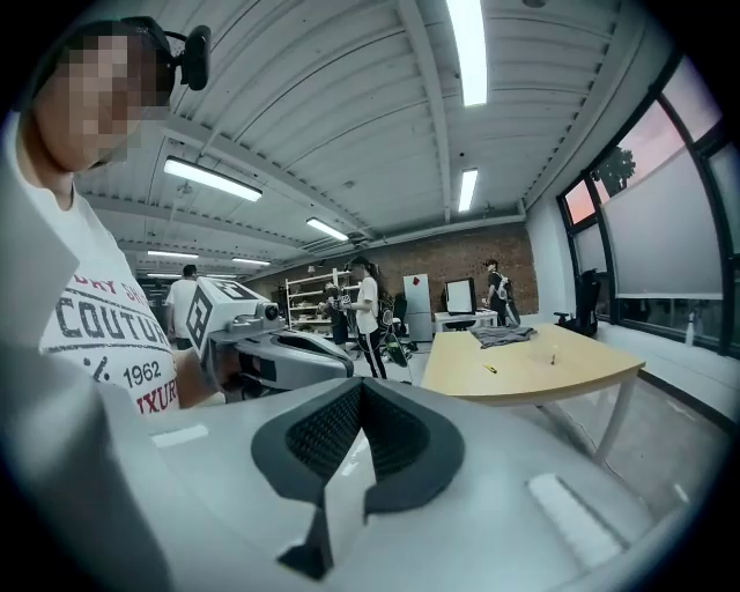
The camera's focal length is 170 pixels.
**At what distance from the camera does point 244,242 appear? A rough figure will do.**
It's 396 cm away.

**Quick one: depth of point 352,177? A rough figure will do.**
About 231 cm.

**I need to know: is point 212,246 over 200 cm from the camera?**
Yep.

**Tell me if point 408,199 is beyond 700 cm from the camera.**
Nope.

